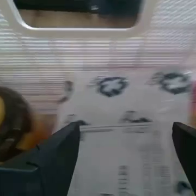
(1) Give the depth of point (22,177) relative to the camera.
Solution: It's about 5.1 centimeters away.
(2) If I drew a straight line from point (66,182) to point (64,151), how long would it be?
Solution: About 1.6 centimeters apart.
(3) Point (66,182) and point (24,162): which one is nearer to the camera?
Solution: Point (24,162) is in front.
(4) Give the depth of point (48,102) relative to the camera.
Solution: That's 16.7 centimeters.
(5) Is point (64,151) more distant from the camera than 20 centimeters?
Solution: Nope
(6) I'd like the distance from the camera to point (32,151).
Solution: 7.0 centimeters.
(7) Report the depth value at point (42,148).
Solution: 7.2 centimeters from the camera.
